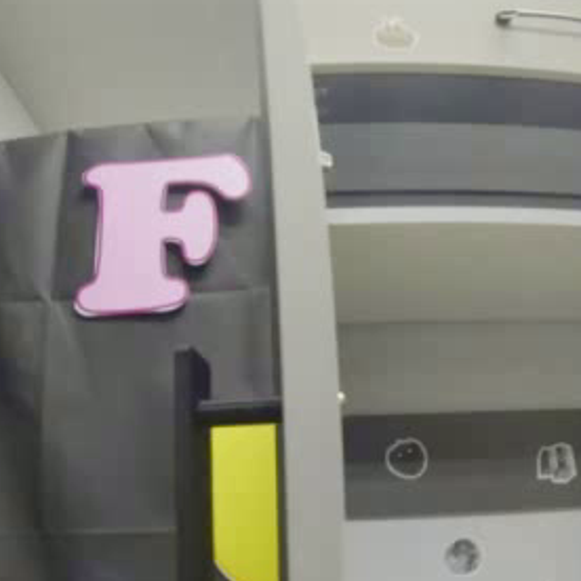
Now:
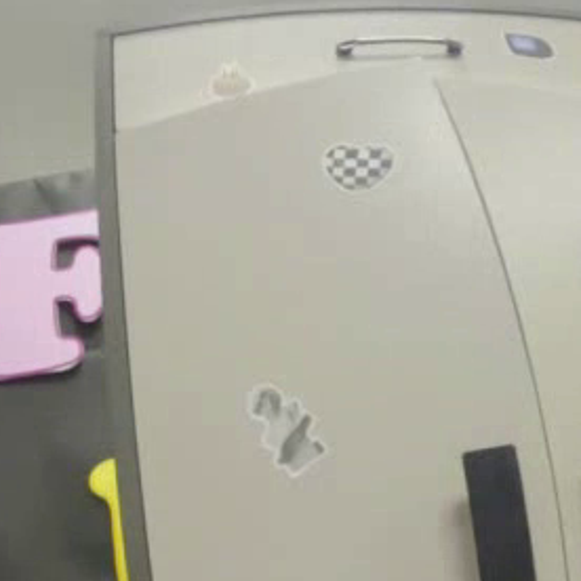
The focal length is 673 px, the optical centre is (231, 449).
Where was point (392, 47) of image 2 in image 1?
[548, 22]
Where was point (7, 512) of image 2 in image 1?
[95, 451]
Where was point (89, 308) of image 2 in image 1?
[198, 251]
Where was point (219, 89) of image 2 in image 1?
[378, 42]
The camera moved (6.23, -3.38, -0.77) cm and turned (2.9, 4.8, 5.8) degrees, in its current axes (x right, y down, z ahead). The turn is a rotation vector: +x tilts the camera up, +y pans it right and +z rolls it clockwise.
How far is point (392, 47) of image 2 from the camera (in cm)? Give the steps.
Same point in image 1: (548, 22)
Lens distortion: too large to triangulate
Depth by eye ≈ 56.2 cm
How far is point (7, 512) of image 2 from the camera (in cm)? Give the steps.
Same point in image 1: (95, 451)
Lens distortion: too large to triangulate
Depth by eye ≈ 106.9 cm
